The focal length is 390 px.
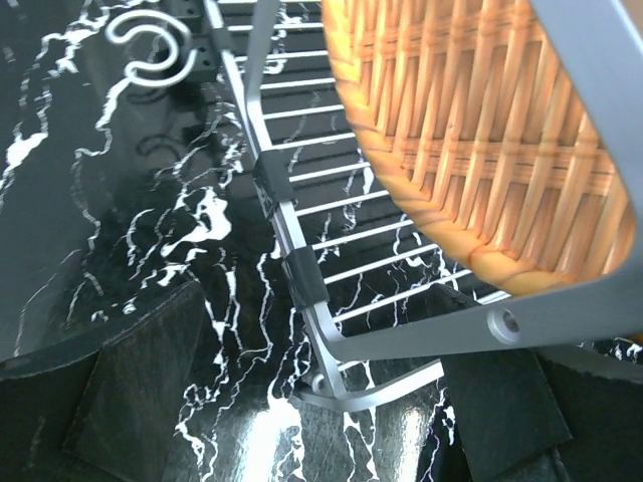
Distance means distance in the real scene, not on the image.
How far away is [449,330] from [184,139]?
0.242 meters

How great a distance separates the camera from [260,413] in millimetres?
251

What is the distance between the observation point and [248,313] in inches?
10.46

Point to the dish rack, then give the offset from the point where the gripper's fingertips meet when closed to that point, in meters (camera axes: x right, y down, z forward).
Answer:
(422,336), offset (0.034, 0.011, -0.021)

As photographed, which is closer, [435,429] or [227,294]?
[227,294]

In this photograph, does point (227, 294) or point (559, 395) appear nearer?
point (559, 395)

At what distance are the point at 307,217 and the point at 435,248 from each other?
0.113m

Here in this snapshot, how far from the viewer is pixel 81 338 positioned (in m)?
0.090

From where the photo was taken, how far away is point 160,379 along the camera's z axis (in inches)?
4.21

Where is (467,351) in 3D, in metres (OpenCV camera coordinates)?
(0.040, 0.029, 0.107)

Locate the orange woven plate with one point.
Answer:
(482, 131)

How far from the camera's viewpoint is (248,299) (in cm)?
26.8

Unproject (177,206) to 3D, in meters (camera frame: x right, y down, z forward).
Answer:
(-0.101, -0.026, 0.270)

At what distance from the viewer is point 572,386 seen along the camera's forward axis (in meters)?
0.066

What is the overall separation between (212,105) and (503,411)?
284mm

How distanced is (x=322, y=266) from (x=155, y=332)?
7.62 inches

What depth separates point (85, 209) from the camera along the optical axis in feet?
0.822

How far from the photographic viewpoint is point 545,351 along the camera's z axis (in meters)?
0.081

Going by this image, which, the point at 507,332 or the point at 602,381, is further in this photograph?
the point at 507,332
